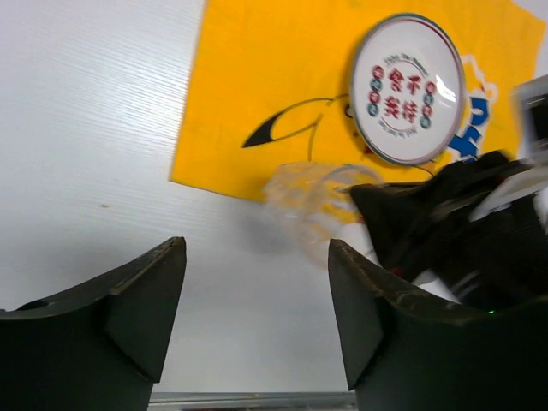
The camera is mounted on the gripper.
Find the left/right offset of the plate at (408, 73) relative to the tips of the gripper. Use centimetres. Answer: Right: 19.9 cm.
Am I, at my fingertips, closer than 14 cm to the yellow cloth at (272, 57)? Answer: No.
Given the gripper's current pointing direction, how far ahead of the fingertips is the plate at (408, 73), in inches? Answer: 14.3 in.
